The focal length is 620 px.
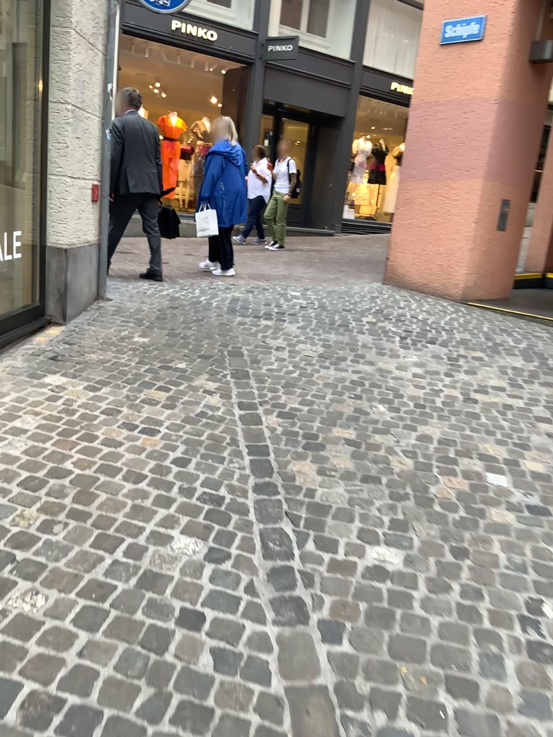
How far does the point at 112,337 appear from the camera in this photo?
13.5ft

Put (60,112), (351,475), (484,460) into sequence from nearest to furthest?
(351,475) < (484,460) < (60,112)

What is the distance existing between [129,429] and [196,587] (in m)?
1.10

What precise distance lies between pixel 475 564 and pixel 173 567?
1046 mm

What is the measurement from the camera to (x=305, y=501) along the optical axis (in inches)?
97.9

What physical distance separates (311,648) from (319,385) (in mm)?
2030

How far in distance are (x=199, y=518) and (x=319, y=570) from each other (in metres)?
0.49

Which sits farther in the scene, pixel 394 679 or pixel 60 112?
pixel 60 112

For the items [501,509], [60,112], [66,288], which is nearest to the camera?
[501,509]

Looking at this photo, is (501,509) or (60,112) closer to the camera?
(501,509)

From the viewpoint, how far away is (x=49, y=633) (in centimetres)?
166

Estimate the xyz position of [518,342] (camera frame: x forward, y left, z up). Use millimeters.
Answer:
(4758, -1874, 137)

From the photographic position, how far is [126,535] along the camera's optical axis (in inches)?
82.6

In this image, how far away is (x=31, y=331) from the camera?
4.06 m

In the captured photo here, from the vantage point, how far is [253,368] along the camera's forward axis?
3.86 meters

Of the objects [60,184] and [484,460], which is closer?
[484,460]

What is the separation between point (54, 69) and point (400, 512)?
340 centimetres

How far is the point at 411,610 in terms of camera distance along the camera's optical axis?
1922mm

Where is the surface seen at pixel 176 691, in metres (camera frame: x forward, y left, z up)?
(1.55, 0.25, -0.83)

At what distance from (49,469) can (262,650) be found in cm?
116

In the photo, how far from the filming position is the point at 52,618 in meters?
1.70

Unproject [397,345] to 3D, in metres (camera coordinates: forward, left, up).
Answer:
(4.47, -0.88, 0.11)

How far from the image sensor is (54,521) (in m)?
2.10
